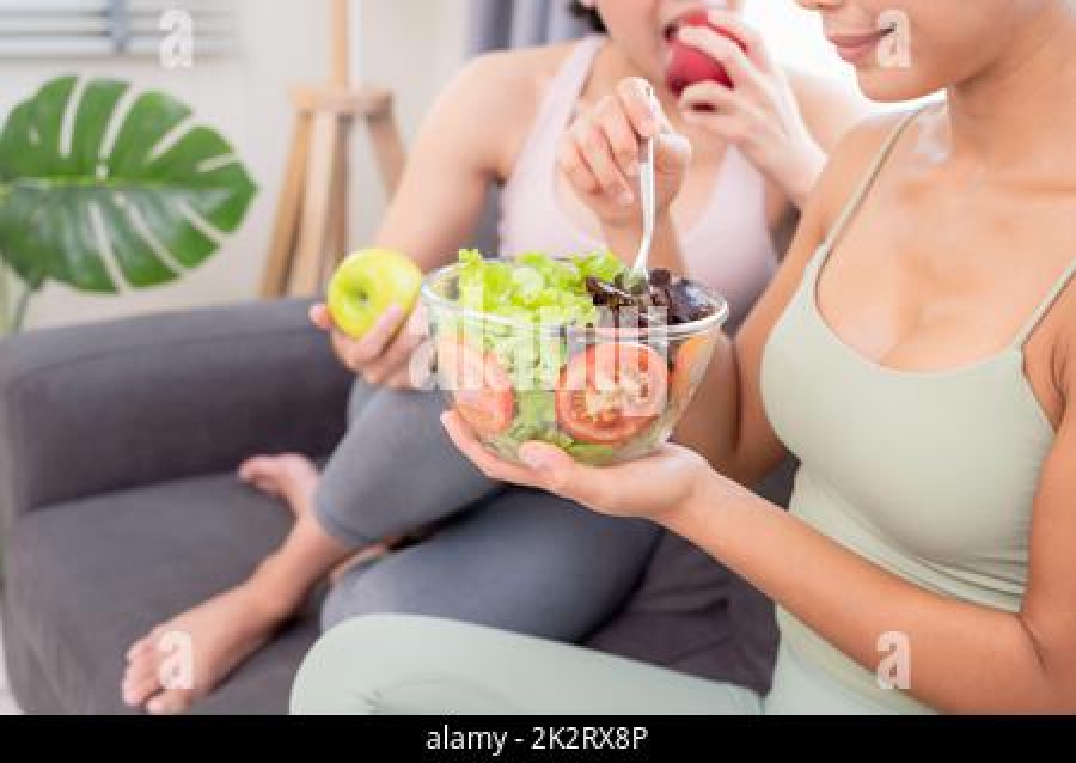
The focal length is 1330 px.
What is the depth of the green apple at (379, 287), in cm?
123.8
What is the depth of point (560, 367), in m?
0.717
